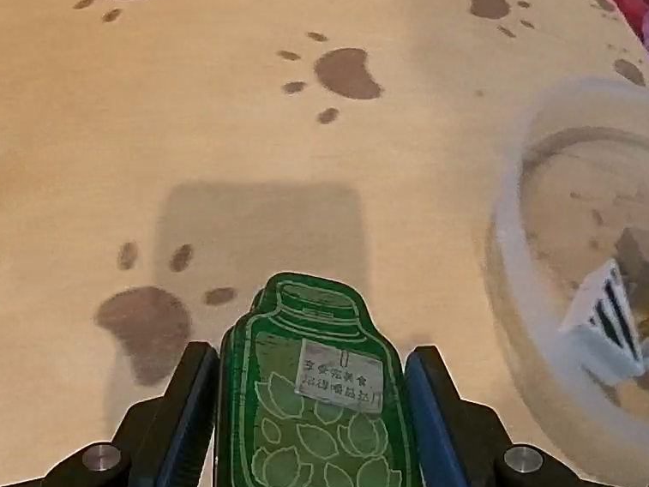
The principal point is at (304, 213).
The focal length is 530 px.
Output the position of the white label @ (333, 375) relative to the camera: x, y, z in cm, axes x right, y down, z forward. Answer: (0.5, 3.2, 10.8)
